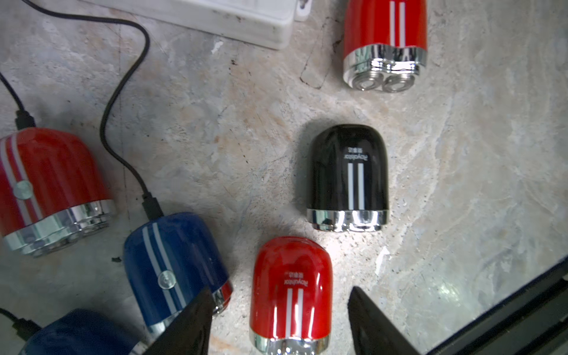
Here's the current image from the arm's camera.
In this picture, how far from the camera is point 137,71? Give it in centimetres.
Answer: 14.8cm.
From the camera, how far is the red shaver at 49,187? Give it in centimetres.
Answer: 11.4cm.
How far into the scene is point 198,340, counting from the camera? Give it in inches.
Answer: 3.1in.
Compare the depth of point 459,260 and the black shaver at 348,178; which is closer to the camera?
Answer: The black shaver at 348,178.
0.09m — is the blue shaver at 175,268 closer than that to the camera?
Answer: No.
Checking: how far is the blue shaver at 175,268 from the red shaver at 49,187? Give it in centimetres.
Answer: 8.4cm.
